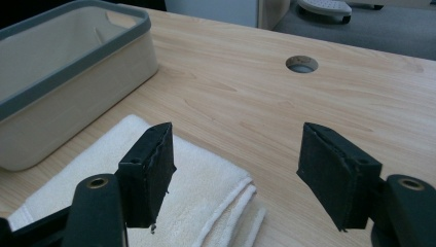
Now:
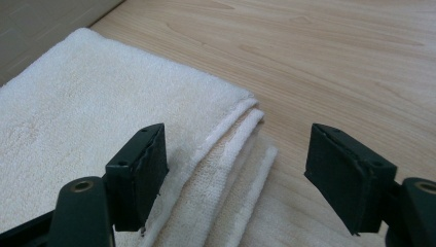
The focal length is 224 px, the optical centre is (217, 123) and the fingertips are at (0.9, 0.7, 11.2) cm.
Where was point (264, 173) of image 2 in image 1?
[256, 227]
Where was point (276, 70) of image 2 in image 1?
[267, 145]
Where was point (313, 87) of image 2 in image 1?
[293, 161]
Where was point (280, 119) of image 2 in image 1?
[269, 185]
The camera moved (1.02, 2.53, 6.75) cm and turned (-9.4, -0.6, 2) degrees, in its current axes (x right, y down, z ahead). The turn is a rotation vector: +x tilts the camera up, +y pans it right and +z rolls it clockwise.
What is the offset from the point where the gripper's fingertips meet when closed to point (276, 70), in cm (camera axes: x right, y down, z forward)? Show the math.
In image 1: (267, 145)
Lens distortion: small
Corrected for the turn = (267, 145) rotated by (9.4, 0.6, -2) degrees = (269, 106)
Shift in y = 106 - 70 = 36 px
Pixels from centre = 106 - 123 = -17 px
Depth = (focal length * move down - pixels from centre * move ahead) / shift = (224 * 2.53 - (-17) * 6.75) / 36 = (566.72 - (-114.75)) / 36 = 681.47 / 36 = 18.9 cm
Right of the camera = (x - centre x) * depth / focal length = (276 - 217) * 18.9 / 224 = 5.0 cm
Down from the camera = (y - centre y) * depth / focal length = (70 - 123) * 18.9 / 224 = -4.5 cm
From the fingertips = (right, down, depth) - fingertips = (5.0, -4.5, 18.9) - (0.9, 0.7, 11.2) = (4.1, -5.2, 7.7) cm
Between the fingers? no
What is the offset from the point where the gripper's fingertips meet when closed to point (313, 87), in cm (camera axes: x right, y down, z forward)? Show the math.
In image 1: (293, 161)
Lens distortion: small
Corrected for the turn = (293, 161) rotated by (9.4, 0.6, -2) degrees = (295, 121)
Shift in y = 121 - 87 = 34 px
Pixels from centre = 121 - 123 = -2 px
Depth = (focal length * move down - pixels from centre * move ahead) / shift = (224 * 2.53 - (-2) * 6.75) / 34 = (566.72 - (-13.5)) / 34 = 580.22 / 34 = 17.1 cm
Right of the camera = (x - centre x) * depth / focal length = (313 - 217) * 17.1 / 224 = 7.3 cm
Down from the camera = (y - centre y) * depth / focal length = (87 - 123) * 17.1 / 224 = -2.7 cm
From the fingertips = (right, down, depth) - fingertips = (7.3, -2.7, 17.1) - (0.9, 0.7, 11.2) = (6.4, -3.4, 5.9) cm
Between the fingers? no
